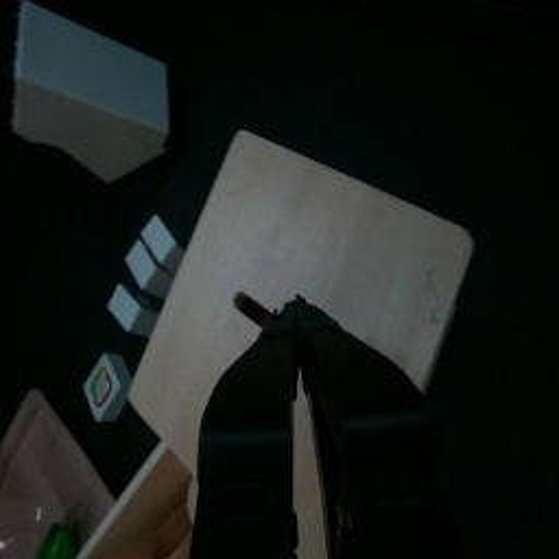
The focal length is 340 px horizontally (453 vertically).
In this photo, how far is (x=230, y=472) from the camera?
7.1cm

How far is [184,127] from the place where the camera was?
16.30 inches

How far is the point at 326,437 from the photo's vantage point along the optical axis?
0.110 metres

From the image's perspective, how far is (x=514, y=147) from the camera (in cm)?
26.9

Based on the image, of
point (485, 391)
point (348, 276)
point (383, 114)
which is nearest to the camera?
point (348, 276)

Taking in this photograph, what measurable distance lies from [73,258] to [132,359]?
0.511 feet

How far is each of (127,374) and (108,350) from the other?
0.048 m

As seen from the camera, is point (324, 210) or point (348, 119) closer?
point (324, 210)

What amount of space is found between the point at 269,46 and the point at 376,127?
0.519 ft

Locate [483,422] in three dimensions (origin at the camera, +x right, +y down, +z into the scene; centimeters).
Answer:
(14.0, 7.5, 23.5)

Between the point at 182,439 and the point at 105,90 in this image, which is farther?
the point at 105,90

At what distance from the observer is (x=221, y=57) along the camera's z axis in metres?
0.420

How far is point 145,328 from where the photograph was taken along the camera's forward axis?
0.338 meters

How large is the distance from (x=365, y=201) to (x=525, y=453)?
0.564 feet

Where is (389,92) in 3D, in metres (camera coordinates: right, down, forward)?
(0.102, -0.131, 0.322)

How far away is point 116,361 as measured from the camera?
34.9 cm

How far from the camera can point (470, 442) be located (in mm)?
236

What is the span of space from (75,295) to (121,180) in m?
0.121

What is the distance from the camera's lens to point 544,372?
9.01 inches

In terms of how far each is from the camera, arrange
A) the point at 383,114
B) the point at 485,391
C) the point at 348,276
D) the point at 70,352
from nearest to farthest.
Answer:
the point at 348,276 < the point at 485,391 < the point at 383,114 < the point at 70,352

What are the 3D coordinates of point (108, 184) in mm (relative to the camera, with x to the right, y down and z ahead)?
(-225, -91, 443)

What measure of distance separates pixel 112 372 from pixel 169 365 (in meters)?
0.176

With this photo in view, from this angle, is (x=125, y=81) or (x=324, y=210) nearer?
(x=324, y=210)
